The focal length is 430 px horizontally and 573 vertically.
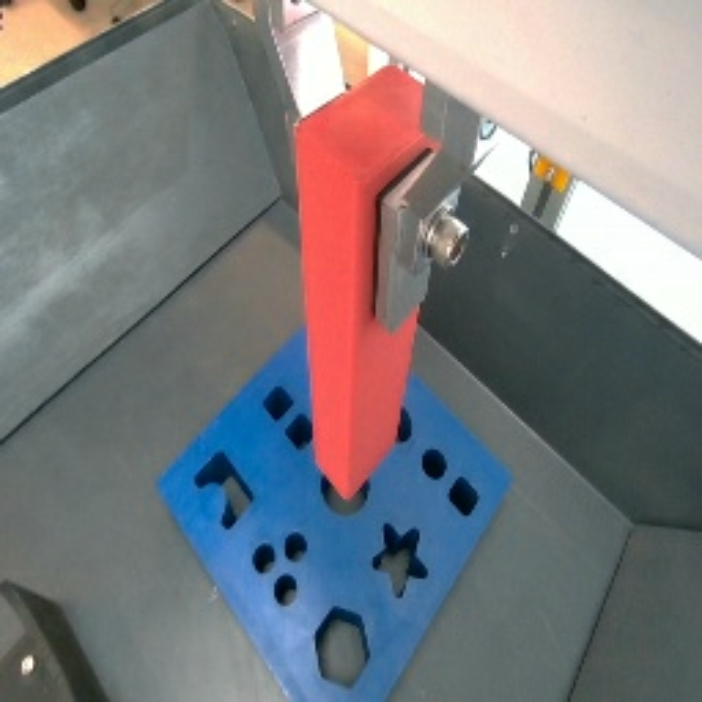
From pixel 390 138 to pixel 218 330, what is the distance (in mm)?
423

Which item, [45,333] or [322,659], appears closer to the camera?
[322,659]

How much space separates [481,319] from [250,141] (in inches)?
13.71

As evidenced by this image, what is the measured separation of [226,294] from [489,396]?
0.32 m

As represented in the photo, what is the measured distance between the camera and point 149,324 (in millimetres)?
508

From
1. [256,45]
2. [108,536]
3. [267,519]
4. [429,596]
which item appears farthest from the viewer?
[256,45]

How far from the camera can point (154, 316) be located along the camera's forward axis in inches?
20.19

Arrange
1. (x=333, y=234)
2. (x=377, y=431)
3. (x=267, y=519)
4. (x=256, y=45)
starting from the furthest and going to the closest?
(x=256, y=45) > (x=267, y=519) > (x=377, y=431) > (x=333, y=234)

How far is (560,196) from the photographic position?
41.7 cm

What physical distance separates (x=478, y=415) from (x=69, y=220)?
1.562 feet

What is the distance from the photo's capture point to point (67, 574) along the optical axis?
15.36 inches

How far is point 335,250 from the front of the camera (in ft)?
0.42

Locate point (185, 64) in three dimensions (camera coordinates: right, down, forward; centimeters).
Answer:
(-19.6, -26.7, 52.6)

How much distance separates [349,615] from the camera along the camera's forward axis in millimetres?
347

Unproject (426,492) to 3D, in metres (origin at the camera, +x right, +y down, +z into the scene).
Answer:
(0.074, 0.094, 0.378)

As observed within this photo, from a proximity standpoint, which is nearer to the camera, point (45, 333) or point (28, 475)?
point (28, 475)

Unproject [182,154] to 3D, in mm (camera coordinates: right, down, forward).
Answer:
(-199, -182, 526)

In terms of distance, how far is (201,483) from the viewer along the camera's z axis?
391 millimetres

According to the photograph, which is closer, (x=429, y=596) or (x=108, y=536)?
(x=429, y=596)

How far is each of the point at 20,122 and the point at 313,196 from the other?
18.89 inches

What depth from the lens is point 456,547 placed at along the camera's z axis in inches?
14.15

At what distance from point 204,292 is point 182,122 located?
160 mm

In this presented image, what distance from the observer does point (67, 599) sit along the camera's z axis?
15.02 inches
